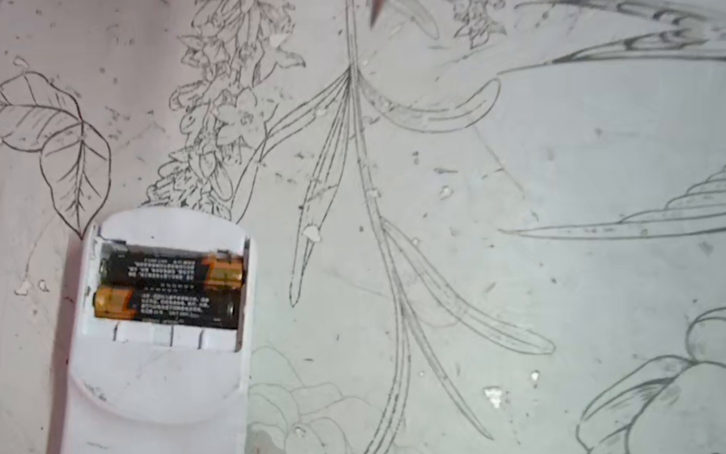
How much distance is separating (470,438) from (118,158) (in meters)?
0.146

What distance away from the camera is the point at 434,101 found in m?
0.207

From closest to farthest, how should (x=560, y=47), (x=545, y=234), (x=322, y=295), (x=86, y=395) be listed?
(x=86, y=395) → (x=322, y=295) → (x=545, y=234) → (x=560, y=47)

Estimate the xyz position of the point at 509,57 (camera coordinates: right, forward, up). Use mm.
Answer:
(47, 218, 54)

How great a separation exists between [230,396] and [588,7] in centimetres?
18.1

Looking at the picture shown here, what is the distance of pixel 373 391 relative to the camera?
173 mm

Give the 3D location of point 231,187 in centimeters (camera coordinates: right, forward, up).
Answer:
(-4.6, 18.2, 1.3)

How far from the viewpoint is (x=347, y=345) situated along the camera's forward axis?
176mm

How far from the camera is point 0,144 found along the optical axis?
0.167 m

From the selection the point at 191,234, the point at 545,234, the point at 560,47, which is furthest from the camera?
the point at 560,47

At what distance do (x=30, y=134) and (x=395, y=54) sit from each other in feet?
0.441

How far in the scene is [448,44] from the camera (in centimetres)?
21.4

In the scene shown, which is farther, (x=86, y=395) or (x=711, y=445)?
(x=711, y=445)

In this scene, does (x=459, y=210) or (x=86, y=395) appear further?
(x=459, y=210)

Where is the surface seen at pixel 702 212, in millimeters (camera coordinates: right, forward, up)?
(105, 215, 2)

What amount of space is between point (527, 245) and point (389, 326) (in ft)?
0.173

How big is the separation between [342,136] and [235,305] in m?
0.071

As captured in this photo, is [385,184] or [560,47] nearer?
[385,184]

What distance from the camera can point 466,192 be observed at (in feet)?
0.654

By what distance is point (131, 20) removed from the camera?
192 millimetres

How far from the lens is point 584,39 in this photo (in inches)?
8.87

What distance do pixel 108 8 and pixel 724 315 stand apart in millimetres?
230

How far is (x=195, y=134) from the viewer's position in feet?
0.606
